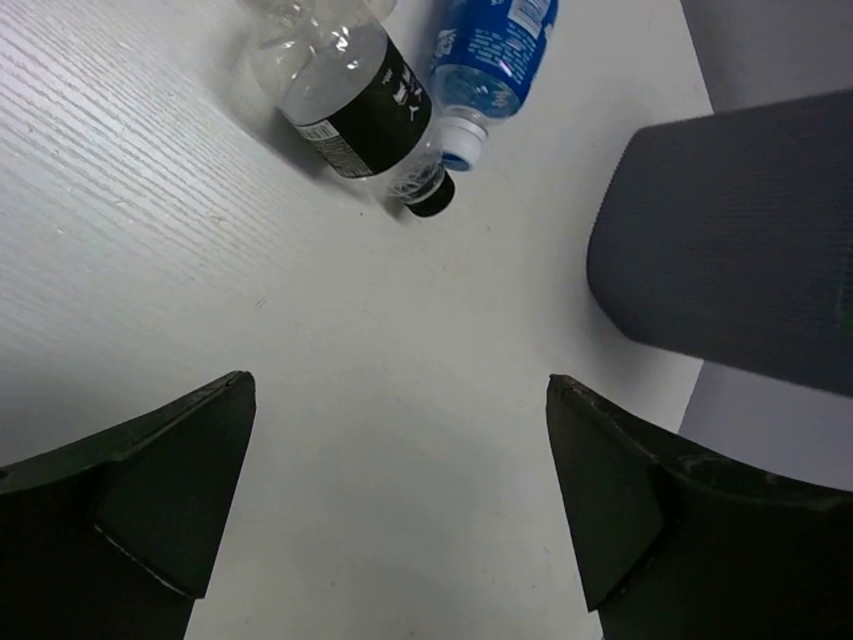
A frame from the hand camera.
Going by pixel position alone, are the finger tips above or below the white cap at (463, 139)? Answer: below
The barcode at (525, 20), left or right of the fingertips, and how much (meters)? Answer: right: 0.065
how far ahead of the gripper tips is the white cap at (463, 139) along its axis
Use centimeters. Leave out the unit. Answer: 19.4
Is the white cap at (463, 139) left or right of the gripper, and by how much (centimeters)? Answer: right: 3.1
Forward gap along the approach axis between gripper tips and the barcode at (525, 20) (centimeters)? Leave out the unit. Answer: 23.7
